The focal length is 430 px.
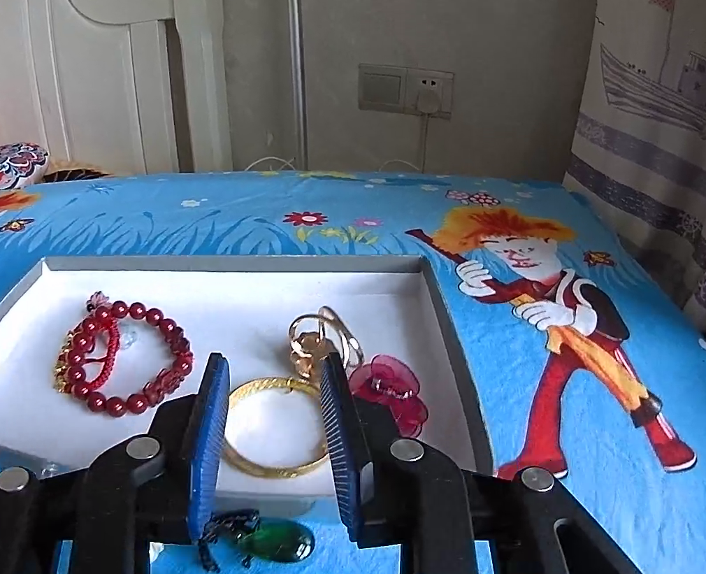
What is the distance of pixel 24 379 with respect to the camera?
0.207 metres

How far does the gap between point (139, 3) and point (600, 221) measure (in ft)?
2.874

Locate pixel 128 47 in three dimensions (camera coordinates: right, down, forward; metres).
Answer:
(-0.444, -0.495, 0.698)

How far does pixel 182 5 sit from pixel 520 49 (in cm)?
62.5

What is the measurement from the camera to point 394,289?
0.301 m

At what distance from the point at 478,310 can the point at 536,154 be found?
0.593 meters

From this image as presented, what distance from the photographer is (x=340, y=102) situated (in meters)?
0.766

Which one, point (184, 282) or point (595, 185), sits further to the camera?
point (595, 185)

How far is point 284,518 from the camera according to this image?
16.3 cm

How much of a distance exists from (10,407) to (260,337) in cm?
16.4

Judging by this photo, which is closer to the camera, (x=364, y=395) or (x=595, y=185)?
(x=364, y=395)

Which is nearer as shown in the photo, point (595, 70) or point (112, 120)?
point (595, 70)

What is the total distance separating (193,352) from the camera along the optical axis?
0.805 ft

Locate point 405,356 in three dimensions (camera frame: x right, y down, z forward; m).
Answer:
(0.032, 0.042, 0.255)

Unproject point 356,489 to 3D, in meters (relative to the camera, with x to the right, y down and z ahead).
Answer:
(0.002, 0.036, 0.072)

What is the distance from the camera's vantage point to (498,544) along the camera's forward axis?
0.067m

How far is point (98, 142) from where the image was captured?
83.1cm

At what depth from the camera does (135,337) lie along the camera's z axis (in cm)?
24.8

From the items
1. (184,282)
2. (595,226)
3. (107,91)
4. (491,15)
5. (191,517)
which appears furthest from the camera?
(107,91)

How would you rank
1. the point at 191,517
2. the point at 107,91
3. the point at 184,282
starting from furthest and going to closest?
the point at 107,91
the point at 184,282
the point at 191,517

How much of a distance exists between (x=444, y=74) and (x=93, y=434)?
0.762 meters

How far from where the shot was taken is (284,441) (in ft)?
0.664

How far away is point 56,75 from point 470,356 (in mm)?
1044
